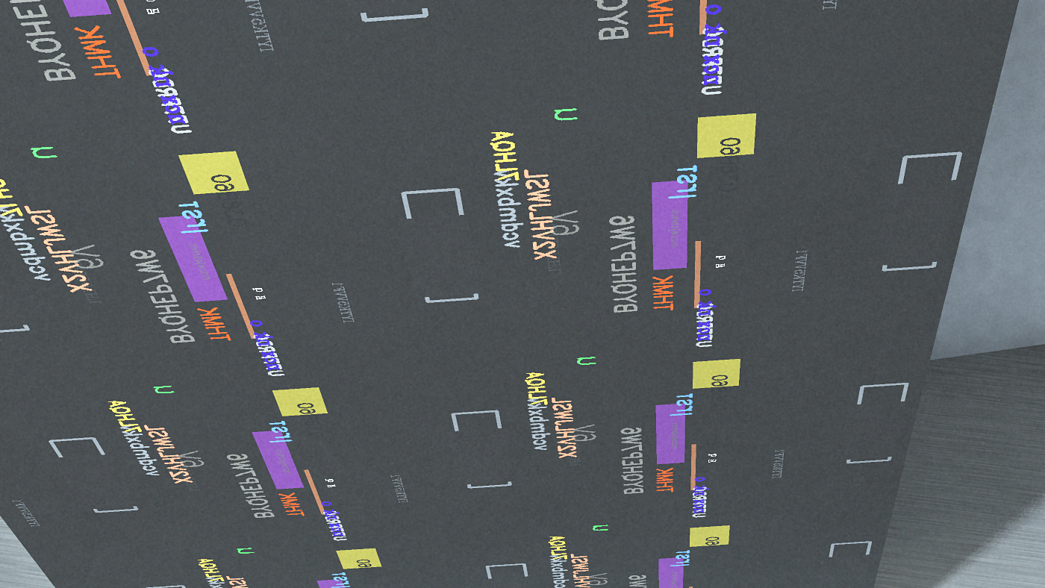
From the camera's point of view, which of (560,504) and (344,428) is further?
(560,504)

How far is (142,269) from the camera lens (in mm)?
310

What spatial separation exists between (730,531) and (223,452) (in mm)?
113

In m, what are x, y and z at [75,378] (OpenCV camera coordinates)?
(-0.079, 0.015, 0.341)

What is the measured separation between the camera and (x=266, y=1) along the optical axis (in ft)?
0.828

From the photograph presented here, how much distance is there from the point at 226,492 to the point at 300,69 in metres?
0.143

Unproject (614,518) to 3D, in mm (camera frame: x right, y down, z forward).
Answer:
(19, 47, 405)

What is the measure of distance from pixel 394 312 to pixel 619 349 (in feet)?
0.138

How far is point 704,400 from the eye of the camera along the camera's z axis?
1.177ft

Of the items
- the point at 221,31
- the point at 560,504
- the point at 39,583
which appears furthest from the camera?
the point at 39,583

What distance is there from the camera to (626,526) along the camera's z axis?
409 millimetres

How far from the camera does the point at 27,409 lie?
0.351m

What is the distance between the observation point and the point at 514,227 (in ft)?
0.996

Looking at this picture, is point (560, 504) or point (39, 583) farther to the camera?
point (39, 583)

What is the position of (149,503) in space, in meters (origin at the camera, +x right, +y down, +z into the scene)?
(-0.075, 0.042, 0.389)

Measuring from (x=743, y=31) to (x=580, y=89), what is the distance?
0.99 inches

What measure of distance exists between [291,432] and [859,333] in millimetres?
108

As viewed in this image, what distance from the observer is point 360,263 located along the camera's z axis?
1.020ft

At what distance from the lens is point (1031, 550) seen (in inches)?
19.43

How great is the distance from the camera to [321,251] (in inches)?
12.10

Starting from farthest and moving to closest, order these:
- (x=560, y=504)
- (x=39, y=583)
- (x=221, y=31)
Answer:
(x=39, y=583) → (x=560, y=504) → (x=221, y=31)

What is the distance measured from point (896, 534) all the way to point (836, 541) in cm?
8.2

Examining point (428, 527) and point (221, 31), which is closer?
point (221, 31)
